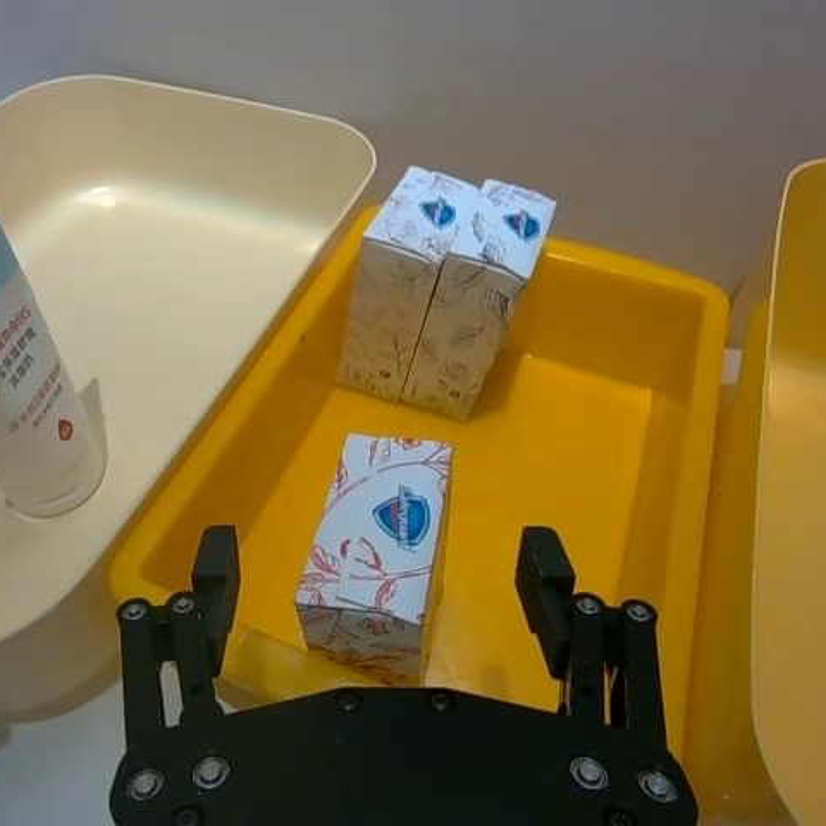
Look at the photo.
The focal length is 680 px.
<question>I'd like to know the width of the lone carton. In metres, please.</question>
<answer>0.035 m or so.</answer>
<question>Compute the real length of the lone carton. In metres, please.</question>
<answer>About 0.069 m, I think.</answer>
